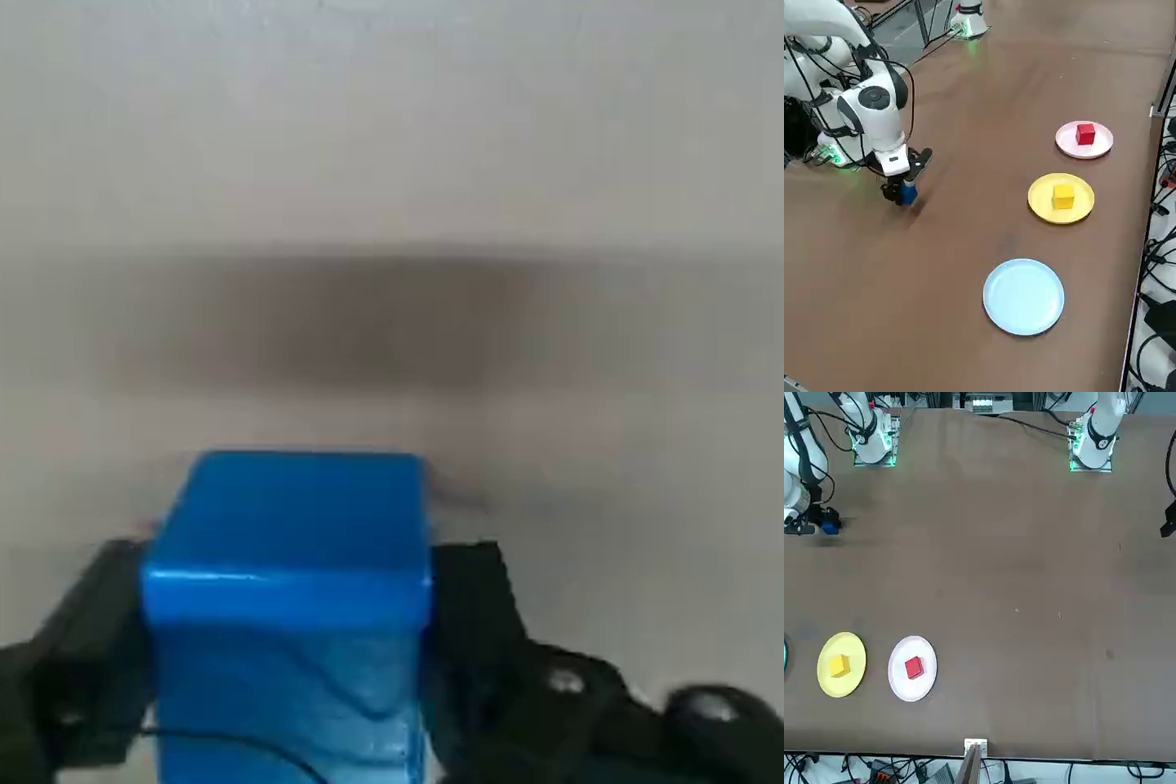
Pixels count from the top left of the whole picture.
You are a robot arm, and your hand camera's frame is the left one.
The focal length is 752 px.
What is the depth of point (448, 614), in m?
0.118
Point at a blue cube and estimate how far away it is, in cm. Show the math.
Location: (288, 608)
Edges: (147, 621), (426, 621)
Size in the image = 426 - 147 = 279 px
True size ≈ 4.5 cm
Distance from the camera = focal length × true size / size in the image = 752 × 4.5 / 279 = 12.1 cm
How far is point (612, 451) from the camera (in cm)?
16.6
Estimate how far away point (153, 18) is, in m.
0.145
